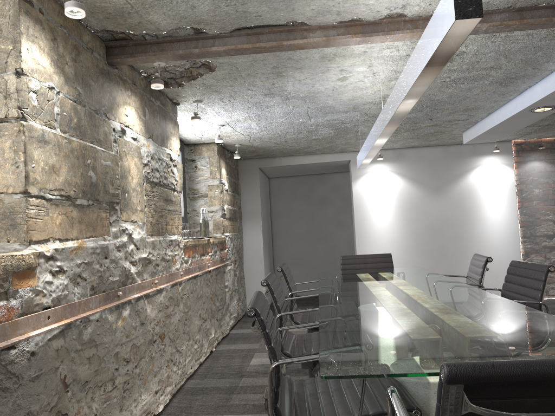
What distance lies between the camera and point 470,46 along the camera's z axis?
9.55ft

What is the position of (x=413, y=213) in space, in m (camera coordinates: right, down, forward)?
(1.86, 0.08, 6.59)

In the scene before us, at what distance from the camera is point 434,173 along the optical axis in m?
6.59

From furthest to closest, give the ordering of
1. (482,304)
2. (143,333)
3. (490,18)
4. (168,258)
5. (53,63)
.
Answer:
(168,258) > (143,333) > (490,18) > (482,304) > (53,63)

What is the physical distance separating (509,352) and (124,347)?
190 centimetres

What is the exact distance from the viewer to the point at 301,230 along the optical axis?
26.5 feet

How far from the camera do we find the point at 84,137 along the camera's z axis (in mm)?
2246

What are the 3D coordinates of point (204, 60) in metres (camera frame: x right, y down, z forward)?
(-0.44, -0.89, 2.90)

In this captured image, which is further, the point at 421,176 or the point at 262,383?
the point at 421,176

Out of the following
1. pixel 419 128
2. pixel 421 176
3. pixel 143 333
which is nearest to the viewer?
pixel 143 333

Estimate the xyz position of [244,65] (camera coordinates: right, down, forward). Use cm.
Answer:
(-21, -90, 302)

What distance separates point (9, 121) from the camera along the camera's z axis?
1.78m

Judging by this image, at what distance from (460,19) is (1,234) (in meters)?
1.69

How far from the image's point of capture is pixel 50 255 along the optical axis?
189 cm

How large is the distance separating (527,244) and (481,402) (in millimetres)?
6030

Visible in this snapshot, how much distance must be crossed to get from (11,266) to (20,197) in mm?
293

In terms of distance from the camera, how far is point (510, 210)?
648 centimetres

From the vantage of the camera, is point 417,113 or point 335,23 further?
point 417,113

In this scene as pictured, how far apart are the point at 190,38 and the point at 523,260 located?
5.58 m

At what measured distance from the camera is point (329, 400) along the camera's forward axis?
1.84m

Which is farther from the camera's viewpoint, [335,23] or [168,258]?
[168,258]

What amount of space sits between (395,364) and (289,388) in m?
0.81

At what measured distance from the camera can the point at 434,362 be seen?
4.35 feet
